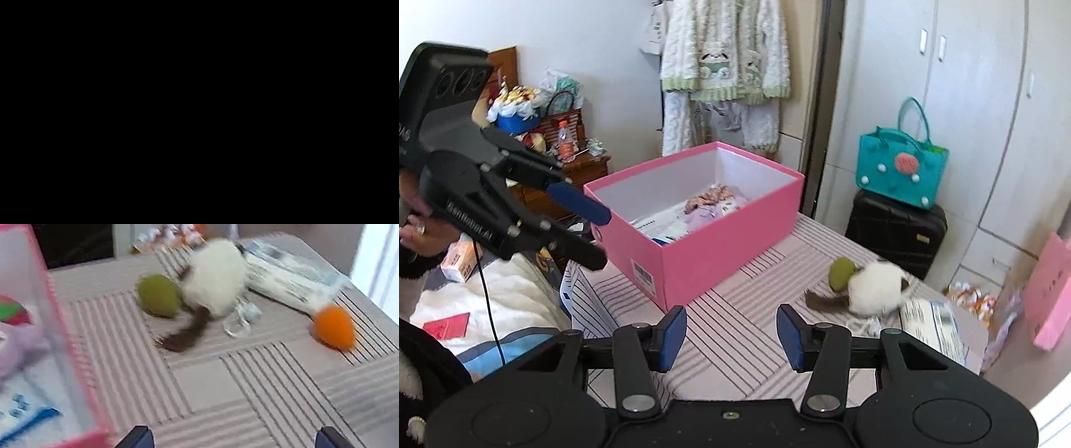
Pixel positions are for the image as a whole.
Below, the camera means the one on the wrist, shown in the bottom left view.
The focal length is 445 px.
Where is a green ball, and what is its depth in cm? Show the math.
Location: (160, 295)
Edge pixels: (154, 274), (162, 318)
Apparent size = √((162 - 154)² + (318 - 274)²) = 45 px
Physical size ≈ 4.8 cm
Depth = focal length · physical size / apparent size = 445 · 4.8 / 45 = 47.5 cm
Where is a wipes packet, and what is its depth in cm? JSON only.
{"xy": [293, 276], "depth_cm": 54.1}
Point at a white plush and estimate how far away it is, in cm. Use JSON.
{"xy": [216, 282], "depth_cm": 46.3}
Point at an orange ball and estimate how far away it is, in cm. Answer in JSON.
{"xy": [335, 328], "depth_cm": 46.2}
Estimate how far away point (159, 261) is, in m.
0.570
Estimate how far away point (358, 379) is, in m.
0.442
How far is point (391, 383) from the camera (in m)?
0.442
